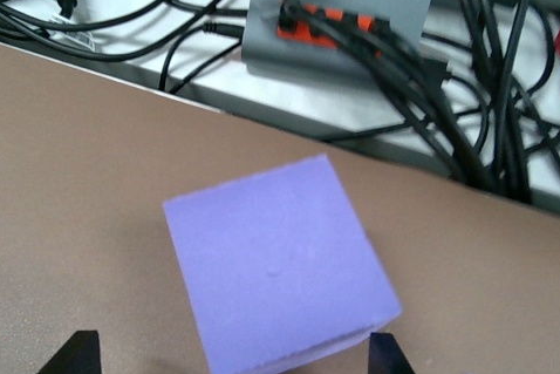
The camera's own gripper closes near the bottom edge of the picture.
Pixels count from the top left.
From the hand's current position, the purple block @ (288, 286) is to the right.
